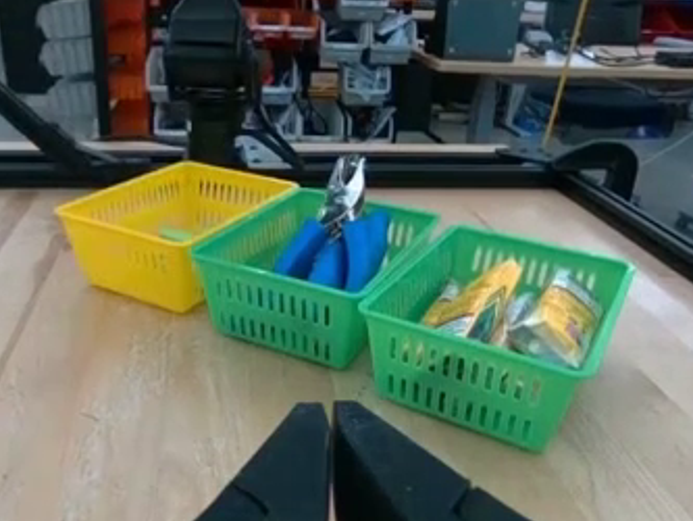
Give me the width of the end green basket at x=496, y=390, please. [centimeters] About 11.5 centimeters
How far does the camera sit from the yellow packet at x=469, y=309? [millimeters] About 351 millimeters
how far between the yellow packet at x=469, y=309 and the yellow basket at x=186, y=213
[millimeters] About 291 millimeters
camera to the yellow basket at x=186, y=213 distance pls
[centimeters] About 57.1 centimeters
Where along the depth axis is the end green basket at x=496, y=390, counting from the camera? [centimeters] About 32.0 centimeters
